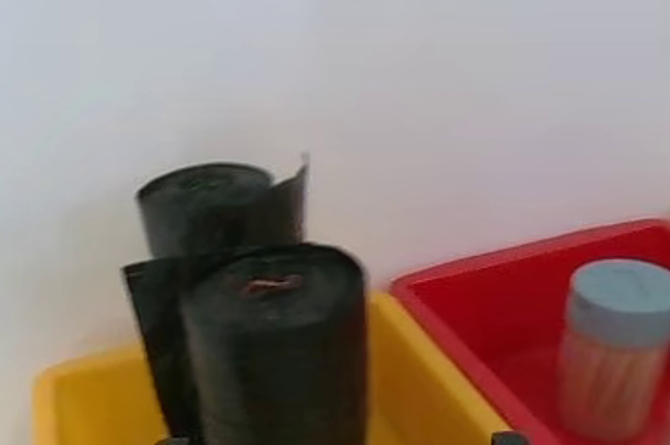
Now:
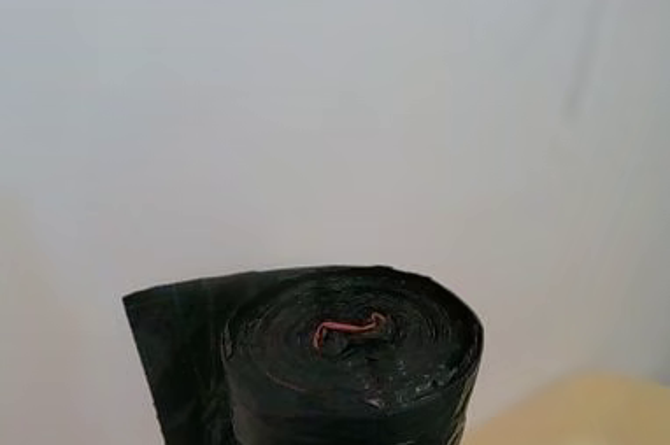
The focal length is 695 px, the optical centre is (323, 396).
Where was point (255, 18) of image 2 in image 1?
out of view
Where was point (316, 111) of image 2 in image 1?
out of view
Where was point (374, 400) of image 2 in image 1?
moved
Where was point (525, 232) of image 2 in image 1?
out of view
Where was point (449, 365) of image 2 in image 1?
on the gripper
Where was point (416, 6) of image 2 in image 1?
out of view
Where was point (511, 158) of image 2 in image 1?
out of view
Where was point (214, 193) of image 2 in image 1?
out of view
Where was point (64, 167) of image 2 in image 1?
out of view
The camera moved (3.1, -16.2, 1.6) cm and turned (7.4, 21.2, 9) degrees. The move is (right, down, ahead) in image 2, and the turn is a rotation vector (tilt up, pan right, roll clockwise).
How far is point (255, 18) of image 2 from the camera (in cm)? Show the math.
Match in image 1: out of view, so can't triangulate
Depth ≈ 29.7 cm
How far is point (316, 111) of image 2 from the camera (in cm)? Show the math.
Match in image 1: out of view, so can't triangulate
Depth ≈ 33.7 cm
